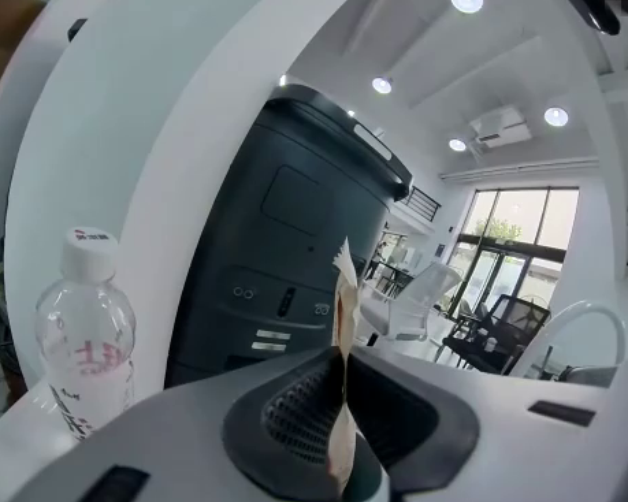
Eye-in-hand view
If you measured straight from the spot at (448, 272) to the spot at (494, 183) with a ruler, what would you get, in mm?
Around 5661mm.
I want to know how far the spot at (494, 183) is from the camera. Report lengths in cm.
The camera is 428.0cm from the spot at (494, 183).
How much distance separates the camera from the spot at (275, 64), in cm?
It's roughly 27.0cm from the lens.
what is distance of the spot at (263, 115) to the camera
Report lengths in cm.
40.3cm.
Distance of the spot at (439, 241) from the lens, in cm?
Close to 559.2cm.
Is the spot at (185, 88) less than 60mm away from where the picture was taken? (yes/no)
No.
